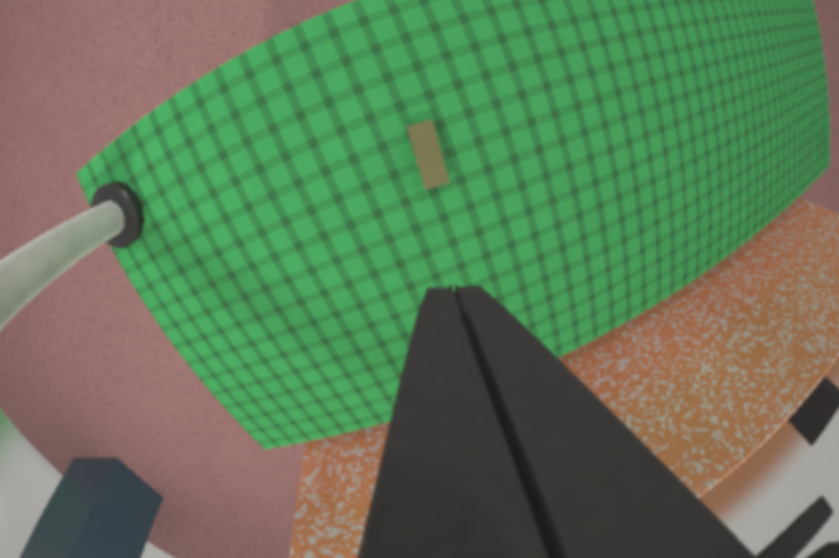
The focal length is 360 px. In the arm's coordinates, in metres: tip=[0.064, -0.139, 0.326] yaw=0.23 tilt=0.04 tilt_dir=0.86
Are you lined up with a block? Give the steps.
Block: at (428, 154)
Going straight down, the gripper lands at: (396, 159)
Error right in the image ≈ 0.033 m
Error up in the image ≈ 0.007 m
Image right, in the arm's axes = (cos(yaw), sin(yaw)) = (cos(0.23), sin(0.23)) = (0.974, 0.228)
Image up, in the arm's axes = (-sin(yaw), cos(yaw)) = (-0.228, 0.974)
Move = error right * image right + error up * image up = 0.033 * (0.974, 0.228) + 0.007 * (-0.228, 0.974) = (0.031, 0.014) m
Target = tip + move = (0.064, -0.139) + (0.031, 0.014) = (0.095, -0.125) m
Length of the move = sqrt(0.031^2 + 0.014^2) = 0.034 m
Lined up (within 0.02 m)? 0.034 >= 0.02, so no
